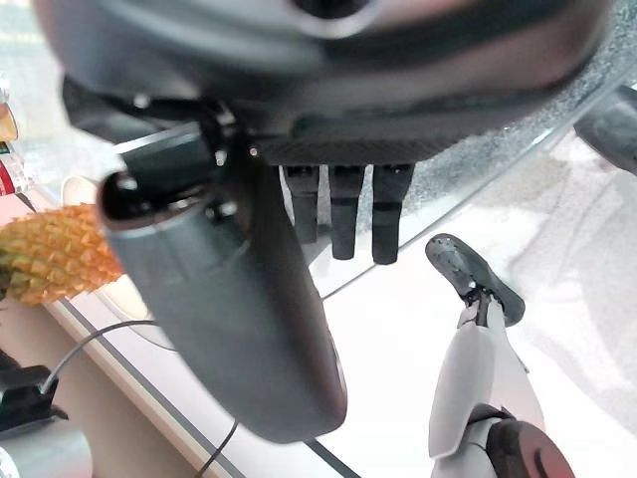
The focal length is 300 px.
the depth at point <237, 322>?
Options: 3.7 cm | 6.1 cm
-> 6.1 cm
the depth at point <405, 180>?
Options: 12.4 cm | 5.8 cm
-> 12.4 cm
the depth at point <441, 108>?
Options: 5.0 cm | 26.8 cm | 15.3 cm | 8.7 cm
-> 5.0 cm
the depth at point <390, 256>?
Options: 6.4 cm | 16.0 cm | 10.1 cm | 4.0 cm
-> 16.0 cm
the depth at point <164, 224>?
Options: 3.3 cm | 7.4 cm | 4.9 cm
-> 4.9 cm
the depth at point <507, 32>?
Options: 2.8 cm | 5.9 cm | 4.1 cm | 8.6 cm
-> 4.1 cm
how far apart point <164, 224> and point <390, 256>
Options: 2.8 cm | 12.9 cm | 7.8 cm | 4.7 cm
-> 12.9 cm
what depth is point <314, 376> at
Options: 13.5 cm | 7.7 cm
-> 7.7 cm
